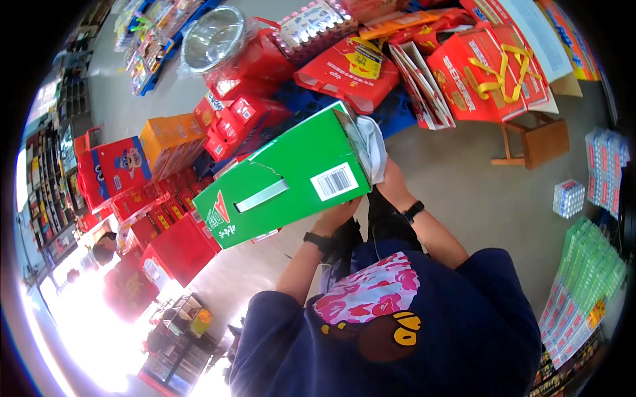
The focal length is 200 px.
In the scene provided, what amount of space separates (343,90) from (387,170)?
400mm

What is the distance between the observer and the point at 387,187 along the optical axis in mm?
437

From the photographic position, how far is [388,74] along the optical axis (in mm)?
712

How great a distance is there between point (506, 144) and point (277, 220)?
4.028 ft

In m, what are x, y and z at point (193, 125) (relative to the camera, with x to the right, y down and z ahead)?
(-0.773, -0.514, 0.938)

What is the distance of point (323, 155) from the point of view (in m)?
0.266

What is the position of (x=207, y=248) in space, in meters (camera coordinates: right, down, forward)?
(-0.444, 0.134, 0.672)

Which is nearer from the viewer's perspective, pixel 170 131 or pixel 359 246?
pixel 359 246

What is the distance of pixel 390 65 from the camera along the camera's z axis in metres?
0.727

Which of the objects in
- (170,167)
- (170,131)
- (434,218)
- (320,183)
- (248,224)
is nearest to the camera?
(320,183)

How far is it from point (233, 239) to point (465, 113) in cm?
85.3

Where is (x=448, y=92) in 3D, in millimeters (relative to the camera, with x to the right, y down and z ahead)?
(484, -470, 581)

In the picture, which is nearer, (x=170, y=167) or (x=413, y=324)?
(x=413, y=324)

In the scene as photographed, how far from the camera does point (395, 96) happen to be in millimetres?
878

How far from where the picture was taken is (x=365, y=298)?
25.0cm

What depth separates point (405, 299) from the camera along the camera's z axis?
227 mm

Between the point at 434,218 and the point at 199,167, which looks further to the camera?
the point at 199,167

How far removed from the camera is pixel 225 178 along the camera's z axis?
1.029 ft

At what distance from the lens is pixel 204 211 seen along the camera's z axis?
14.09 inches

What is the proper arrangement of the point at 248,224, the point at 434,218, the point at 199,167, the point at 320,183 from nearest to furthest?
the point at 320,183 < the point at 248,224 < the point at 434,218 < the point at 199,167

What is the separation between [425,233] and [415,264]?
0.127 m

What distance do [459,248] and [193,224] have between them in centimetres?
86.6

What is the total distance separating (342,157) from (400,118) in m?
0.855
